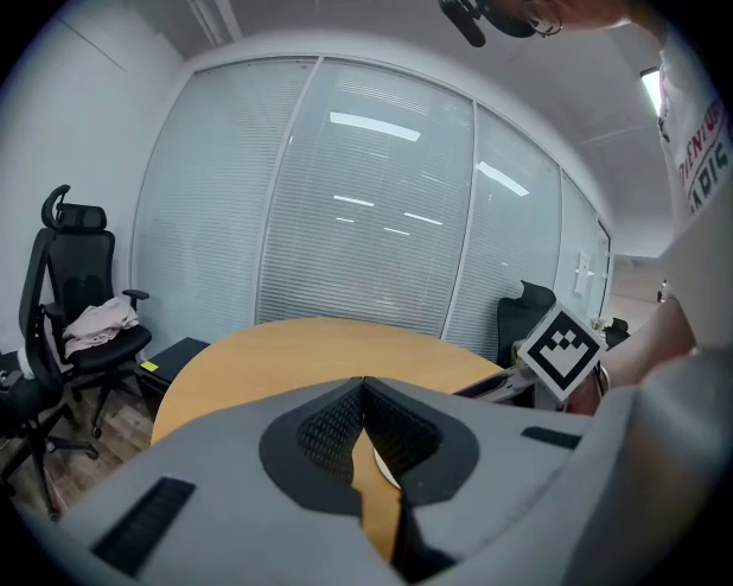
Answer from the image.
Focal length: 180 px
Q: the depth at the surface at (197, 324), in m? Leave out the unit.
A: 0.838
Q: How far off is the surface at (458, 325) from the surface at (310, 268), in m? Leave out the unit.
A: 0.939
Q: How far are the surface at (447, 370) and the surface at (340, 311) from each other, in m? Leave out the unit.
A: 0.591
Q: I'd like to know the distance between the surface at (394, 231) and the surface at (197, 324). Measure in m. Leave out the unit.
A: 1.289
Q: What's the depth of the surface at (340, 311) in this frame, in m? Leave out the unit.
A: 0.936
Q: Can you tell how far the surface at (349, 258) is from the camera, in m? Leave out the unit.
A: 0.896
